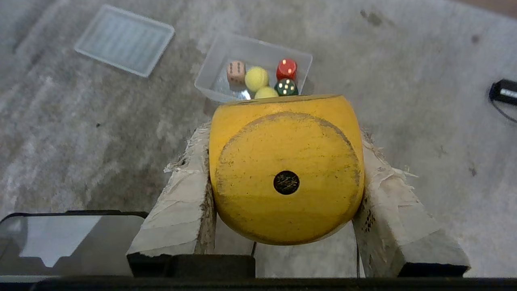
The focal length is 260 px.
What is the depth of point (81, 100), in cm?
75.2
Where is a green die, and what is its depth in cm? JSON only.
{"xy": [286, 88], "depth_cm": 65.9}
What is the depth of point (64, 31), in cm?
82.1
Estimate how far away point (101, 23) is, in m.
0.817
